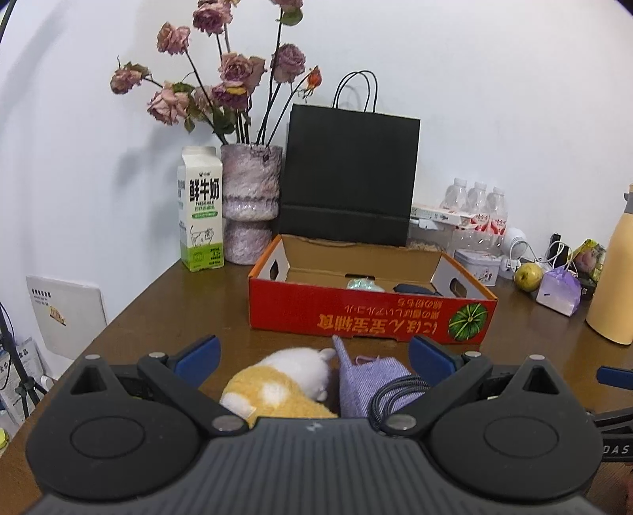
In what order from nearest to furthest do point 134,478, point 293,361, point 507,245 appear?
1. point 134,478
2. point 293,361
3. point 507,245

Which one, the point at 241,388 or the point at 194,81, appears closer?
the point at 241,388

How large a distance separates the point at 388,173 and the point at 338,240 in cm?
16.2

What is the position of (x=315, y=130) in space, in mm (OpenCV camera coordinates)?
(2, -251, 515)

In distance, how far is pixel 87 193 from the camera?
2.066 feet

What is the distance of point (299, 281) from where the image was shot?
0.528m

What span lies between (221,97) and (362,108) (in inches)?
13.09

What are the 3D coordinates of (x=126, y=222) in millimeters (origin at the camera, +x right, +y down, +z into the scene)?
(-501, -110, 663)

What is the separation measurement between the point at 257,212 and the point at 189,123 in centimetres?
21.3

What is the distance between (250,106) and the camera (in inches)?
17.62

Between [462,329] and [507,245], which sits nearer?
[462,329]

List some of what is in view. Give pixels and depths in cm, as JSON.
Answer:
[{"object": "yellow-and-white plush", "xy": [277, 386], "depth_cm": 19.9}, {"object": "purple cloth", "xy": [366, 374], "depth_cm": 28.9}, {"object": "black paper bag", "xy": [348, 178], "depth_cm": 54.0}, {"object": "milk carton", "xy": [200, 210], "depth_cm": 50.3}, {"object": "red open cardboard box", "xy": [368, 317], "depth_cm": 35.1}]

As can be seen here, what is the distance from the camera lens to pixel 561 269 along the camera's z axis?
482mm

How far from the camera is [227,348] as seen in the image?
0.323 meters

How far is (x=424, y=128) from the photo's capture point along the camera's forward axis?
0.608 metres

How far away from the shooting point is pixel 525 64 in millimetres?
527

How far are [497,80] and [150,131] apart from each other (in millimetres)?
903

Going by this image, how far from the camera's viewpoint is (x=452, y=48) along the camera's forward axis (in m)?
0.532
